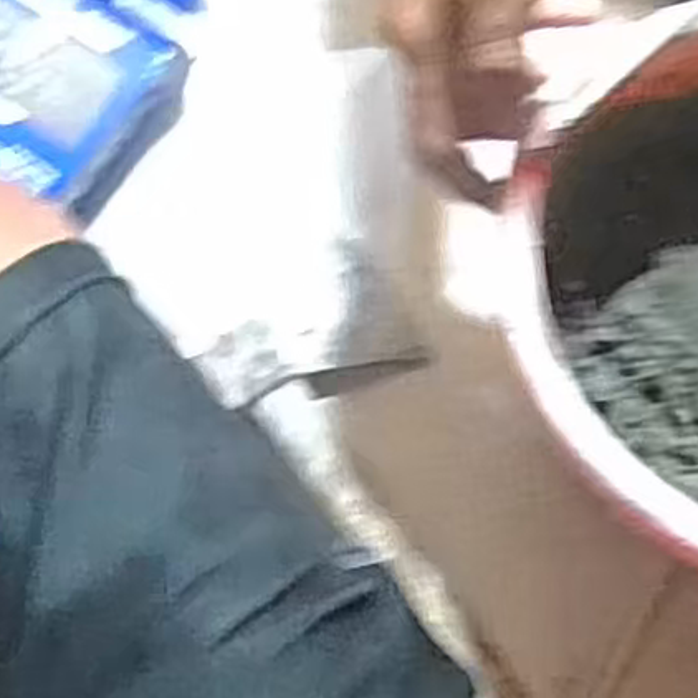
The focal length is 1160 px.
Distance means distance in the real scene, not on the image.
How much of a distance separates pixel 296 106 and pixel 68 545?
0.33 metres

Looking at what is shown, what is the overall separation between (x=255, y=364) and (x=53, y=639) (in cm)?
21.2

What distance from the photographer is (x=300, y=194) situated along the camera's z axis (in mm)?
614

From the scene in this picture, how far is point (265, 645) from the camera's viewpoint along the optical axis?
15.30 inches

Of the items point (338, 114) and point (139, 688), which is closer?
point (139, 688)

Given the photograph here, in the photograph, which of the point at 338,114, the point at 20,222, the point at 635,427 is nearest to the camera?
the point at 20,222

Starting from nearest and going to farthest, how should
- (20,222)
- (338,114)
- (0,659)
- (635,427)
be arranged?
(0,659) → (20,222) → (635,427) → (338,114)

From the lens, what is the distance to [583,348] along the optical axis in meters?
0.55

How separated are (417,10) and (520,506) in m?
0.26

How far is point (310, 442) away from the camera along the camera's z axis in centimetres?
55.2

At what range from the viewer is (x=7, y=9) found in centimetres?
55.8

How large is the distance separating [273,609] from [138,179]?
0.29m

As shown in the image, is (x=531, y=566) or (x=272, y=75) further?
(x=272, y=75)

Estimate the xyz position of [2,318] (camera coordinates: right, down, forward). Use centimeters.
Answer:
(-11.9, -1.0, 38.6)

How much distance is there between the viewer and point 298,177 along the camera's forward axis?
61.9 cm

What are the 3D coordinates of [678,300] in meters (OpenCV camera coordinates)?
(0.143, -0.022, 0.538)

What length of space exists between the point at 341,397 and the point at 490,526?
93 mm

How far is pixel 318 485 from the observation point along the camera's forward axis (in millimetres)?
542

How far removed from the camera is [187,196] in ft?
1.99

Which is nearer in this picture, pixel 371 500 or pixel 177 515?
pixel 177 515

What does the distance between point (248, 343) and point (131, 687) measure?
0.713ft

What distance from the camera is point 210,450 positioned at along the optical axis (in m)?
0.40

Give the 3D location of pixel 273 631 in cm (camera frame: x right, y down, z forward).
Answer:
(-2.6, 9.5, 39.3)
